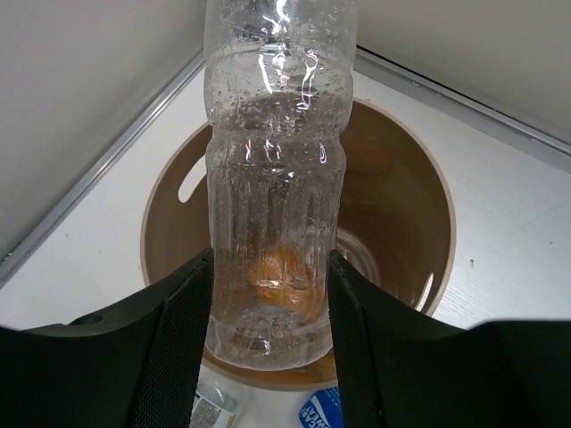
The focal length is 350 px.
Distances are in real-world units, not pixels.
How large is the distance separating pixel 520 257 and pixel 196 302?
16.79 inches

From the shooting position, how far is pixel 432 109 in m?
0.496

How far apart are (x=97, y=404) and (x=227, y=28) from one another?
0.147m

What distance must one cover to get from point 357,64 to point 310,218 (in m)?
0.486

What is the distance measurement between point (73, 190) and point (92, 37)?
0.248 meters

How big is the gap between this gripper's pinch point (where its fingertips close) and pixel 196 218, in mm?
146

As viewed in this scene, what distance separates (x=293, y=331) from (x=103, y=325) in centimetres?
7.8

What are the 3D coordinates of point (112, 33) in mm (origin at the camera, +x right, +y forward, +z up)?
(-255, 509, 274)

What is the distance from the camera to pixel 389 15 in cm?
48.2

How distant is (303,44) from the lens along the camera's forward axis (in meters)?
0.145

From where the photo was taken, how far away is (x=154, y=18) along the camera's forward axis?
21.58 inches

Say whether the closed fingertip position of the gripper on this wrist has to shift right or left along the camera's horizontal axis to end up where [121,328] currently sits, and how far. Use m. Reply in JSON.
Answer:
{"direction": "left", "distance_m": 0.026}

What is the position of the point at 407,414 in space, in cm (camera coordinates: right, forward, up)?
(2.1, 6.1, -3.4)

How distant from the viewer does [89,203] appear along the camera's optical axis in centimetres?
53.5

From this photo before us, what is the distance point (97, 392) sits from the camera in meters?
0.061

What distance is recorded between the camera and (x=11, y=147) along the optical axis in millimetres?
490

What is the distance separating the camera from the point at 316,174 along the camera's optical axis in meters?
0.136

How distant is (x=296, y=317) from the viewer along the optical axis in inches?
5.32

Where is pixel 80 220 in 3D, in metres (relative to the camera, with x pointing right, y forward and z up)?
(-0.312, 0.527, -0.002)

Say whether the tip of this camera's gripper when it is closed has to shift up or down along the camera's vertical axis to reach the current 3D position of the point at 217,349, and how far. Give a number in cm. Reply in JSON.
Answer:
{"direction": "down", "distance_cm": 3.5}

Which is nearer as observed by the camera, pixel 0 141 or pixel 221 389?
pixel 221 389

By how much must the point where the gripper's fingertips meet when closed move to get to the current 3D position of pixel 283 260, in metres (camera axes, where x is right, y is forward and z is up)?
(0.005, -0.015, 0.001)

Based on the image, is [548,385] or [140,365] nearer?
[548,385]

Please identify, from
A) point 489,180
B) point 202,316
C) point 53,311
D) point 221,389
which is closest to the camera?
point 202,316

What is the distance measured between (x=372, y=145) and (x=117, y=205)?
1.371ft

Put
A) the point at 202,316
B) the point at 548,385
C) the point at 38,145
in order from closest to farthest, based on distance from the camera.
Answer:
the point at 548,385 < the point at 202,316 < the point at 38,145

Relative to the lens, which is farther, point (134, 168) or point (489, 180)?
point (134, 168)
